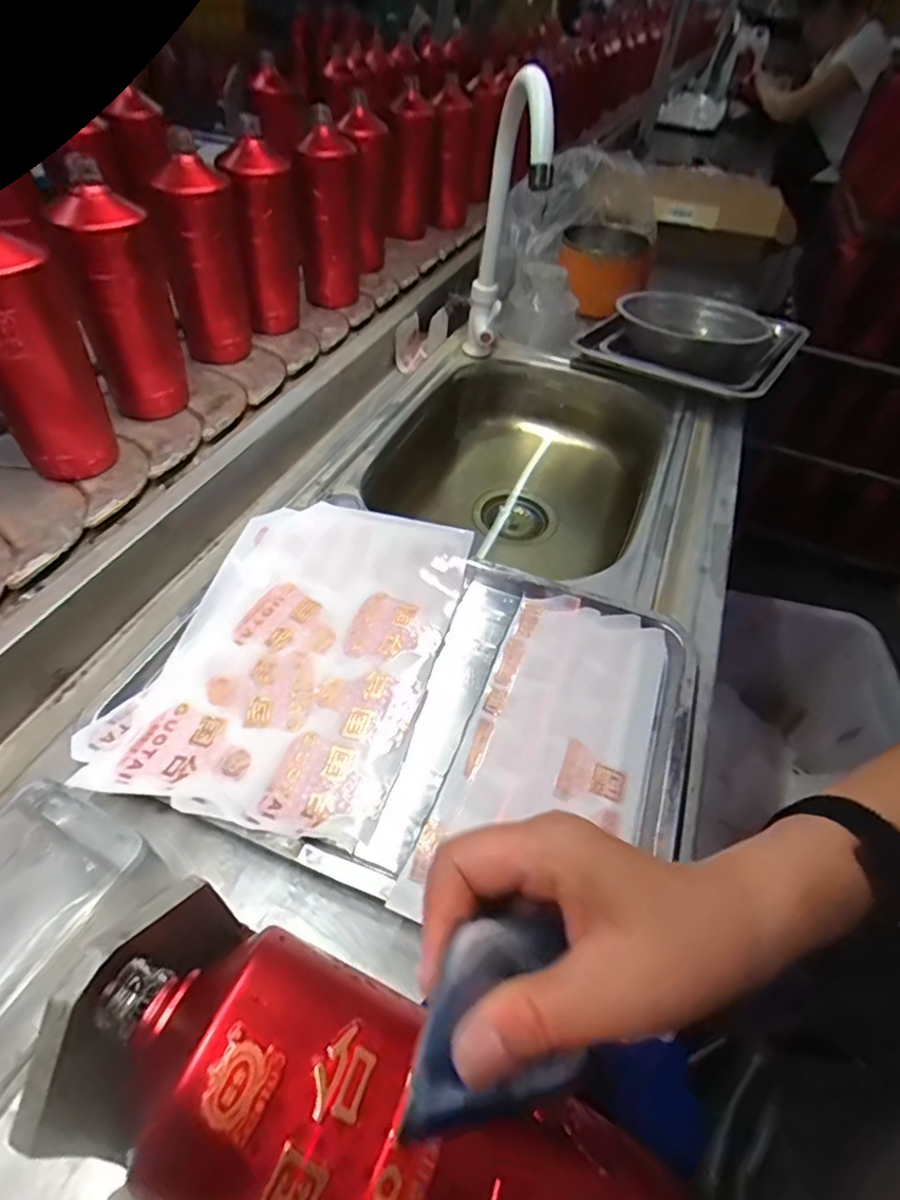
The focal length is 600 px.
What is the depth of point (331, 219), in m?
0.754
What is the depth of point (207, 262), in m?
0.621
